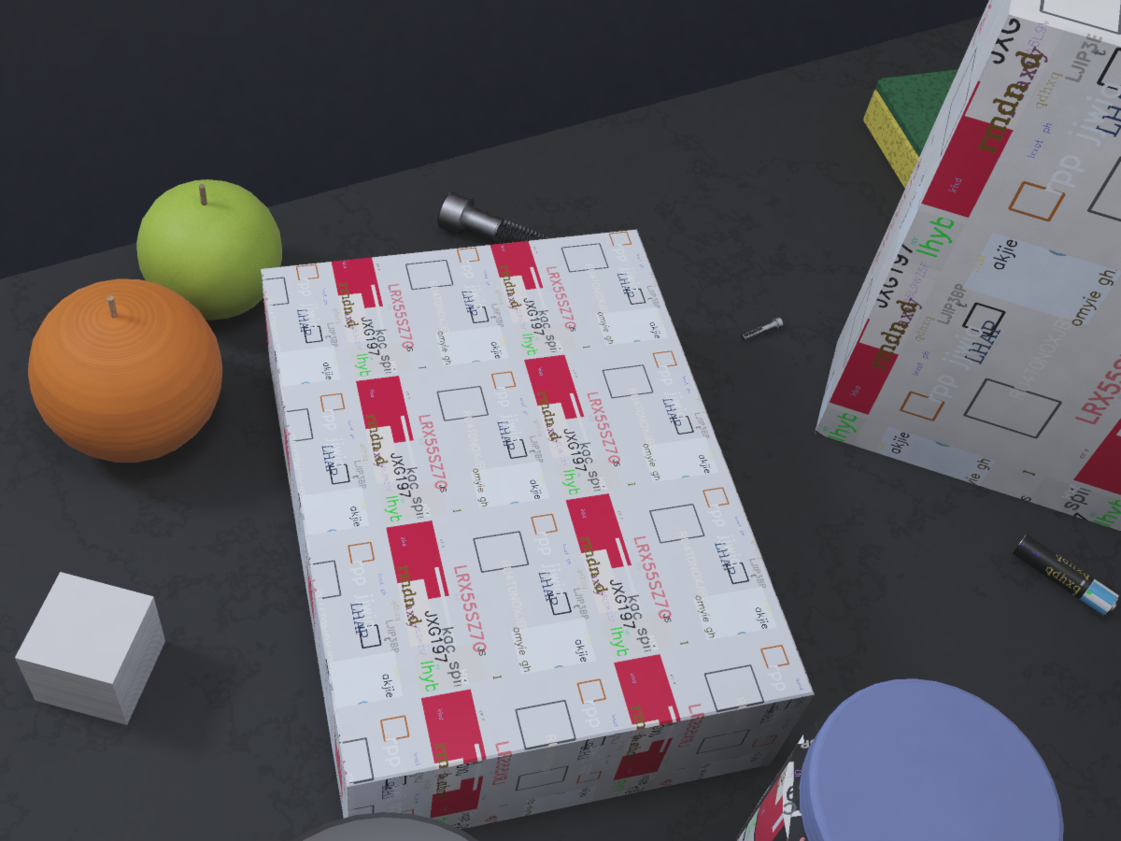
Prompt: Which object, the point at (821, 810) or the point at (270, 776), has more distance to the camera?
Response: the point at (270, 776)

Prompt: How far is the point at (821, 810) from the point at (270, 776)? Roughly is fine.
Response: 20 centimetres

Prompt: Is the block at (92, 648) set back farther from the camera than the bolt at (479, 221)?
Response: no

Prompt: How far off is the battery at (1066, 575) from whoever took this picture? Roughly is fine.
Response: 56 centimetres

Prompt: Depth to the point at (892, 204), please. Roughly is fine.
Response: 69 centimetres

